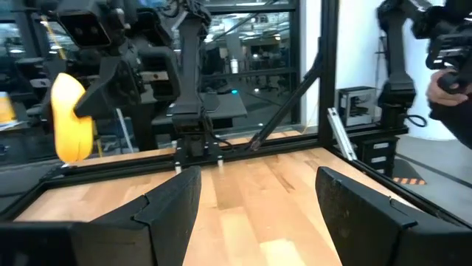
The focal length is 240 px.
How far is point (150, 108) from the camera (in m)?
0.867
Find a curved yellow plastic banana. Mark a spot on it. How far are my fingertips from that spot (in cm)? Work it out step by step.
Where the fingertips would meet: pixel (260, 177), depth ≈ 11.0 cm
Curved yellow plastic banana: pixel (72, 128), depth ≈ 23.5 cm
Ahead = object depth − fingertip depth = 23.5 − 11.0 = 12.5 cm
Right of the fingertips ≈ -17.4 cm
Down from the fingertips ≈ -2.6 cm
Total distance = √(ahead² + right² + down²) = √(12.5² + (-17.4)² + (-2.6)²) = 21.6 cm
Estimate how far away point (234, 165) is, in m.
0.611
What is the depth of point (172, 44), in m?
0.424
